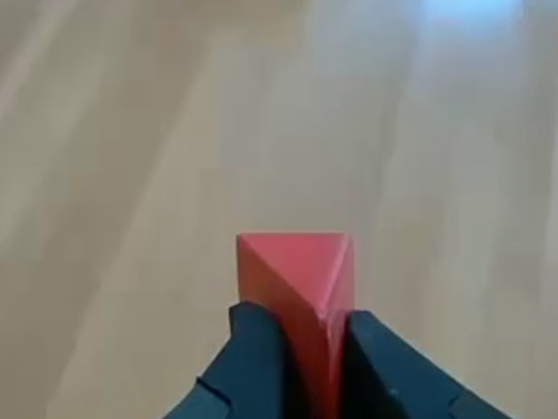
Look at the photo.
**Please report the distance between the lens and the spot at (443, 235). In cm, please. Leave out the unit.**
42.1

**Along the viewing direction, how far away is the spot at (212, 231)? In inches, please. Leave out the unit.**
13.6

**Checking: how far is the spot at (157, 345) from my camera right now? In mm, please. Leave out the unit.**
306

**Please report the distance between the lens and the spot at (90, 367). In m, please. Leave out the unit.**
0.288

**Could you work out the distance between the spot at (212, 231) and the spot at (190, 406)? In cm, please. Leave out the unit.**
27.8

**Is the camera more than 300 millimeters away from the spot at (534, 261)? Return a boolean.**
True

